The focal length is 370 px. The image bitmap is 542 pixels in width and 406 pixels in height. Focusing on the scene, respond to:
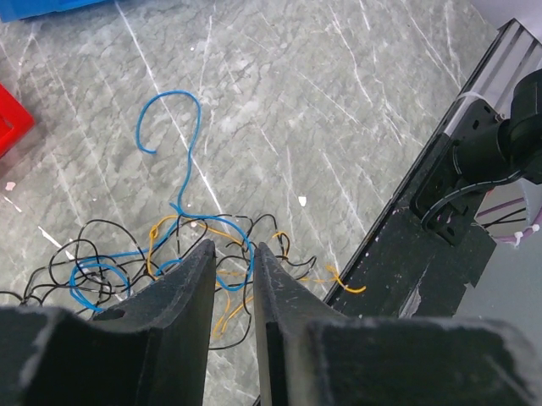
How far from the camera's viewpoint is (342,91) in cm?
40.6

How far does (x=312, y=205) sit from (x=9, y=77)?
0.923 feet

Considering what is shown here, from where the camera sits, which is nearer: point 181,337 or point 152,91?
point 181,337

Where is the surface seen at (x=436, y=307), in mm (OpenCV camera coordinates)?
(165, 104, 372)

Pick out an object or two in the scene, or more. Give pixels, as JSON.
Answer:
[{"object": "blue strand", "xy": [171, 91]}]

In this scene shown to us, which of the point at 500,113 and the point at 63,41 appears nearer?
the point at 63,41

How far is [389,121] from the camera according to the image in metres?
0.420

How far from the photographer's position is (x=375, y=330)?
3.4 centimetres

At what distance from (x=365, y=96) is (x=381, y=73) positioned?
44mm

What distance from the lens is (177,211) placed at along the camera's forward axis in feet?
1.003

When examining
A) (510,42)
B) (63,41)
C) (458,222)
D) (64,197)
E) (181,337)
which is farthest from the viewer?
(510,42)

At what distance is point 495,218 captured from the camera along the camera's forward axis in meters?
0.439

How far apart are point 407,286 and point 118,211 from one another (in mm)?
282

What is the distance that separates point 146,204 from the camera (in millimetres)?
298

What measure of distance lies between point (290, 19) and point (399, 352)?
0.432 metres

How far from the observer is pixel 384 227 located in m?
0.380

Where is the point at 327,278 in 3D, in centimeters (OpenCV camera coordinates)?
(5.2, 7.0, 34.2)

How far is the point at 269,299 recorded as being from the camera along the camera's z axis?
0.087 meters
